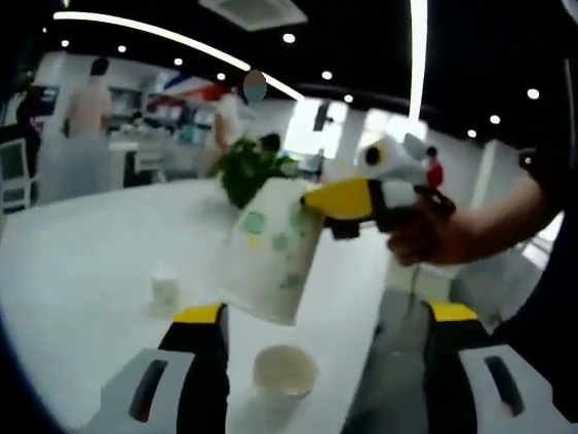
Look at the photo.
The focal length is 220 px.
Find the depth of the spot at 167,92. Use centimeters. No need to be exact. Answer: 390 cm.
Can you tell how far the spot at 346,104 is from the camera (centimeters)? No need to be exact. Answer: 483 cm.
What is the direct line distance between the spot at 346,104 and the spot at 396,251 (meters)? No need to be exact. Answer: 5.58 m.
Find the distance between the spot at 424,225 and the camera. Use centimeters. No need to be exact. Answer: 19 cm.
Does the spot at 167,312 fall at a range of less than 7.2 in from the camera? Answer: No.
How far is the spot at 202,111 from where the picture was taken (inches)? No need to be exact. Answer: 188 in.
